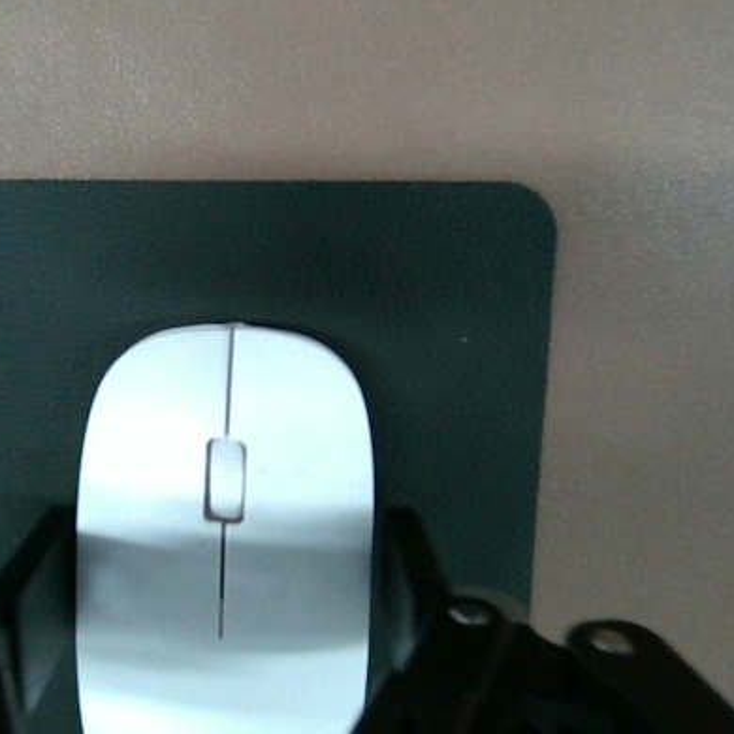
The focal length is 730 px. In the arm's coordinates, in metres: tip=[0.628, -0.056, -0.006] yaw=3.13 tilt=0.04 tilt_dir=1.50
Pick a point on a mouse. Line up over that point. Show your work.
Mouse: at (226, 503)
Going straight down, the gripper lands at: (231, 566)
Error right in the image ≈ 0.001 m
Error up in the image ≈ 0.024 m
Image right, in the arm's axes = (cos(yaw), sin(yaw)) = (cos(3.13), sin(3.13)) = (-1.000, 0.012)
Image up, in the arm's axes = (-sin(yaw), cos(yaw)) = (-0.012, -1.000)
Move = error right × image right + error up × image up = 0.001 × (-1.000, 0.012) + 0.024 × (-0.012, -1.000) = (-0.001, -0.024) m
Goal = tip + move = (0.628, -0.056) + (-0.001, -0.024) = (0.627, -0.080) m
Length of the move = √((-0.001)² + (-0.024)²) = 0.024 m
Lined up before the move (within 0.02 m)? 0.024 ≥ 0.02, so no
